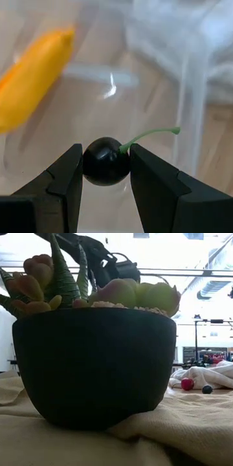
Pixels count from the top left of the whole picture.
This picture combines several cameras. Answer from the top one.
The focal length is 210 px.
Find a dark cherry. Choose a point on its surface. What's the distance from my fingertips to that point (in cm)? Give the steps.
Where the fingertips would meet: at (109, 155), depth ≈ 11.0 cm
Dark cherry: at (105, 161), depth ≈ 9.9 cm
Forward = object depth - fingertip depth = 9.9 - 11.0 = -1.1 cm
Right of the fingertips ≈ -0.3 cm
Down from the fingertips ≈ 0.1 cm
Distance = √(forward² + right² + down²) = √((-1.1)² + (-0.3)² + 0.1²) = 1.1 cm
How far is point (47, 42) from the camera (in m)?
0.16
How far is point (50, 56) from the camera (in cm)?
16.4
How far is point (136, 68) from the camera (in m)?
0.21
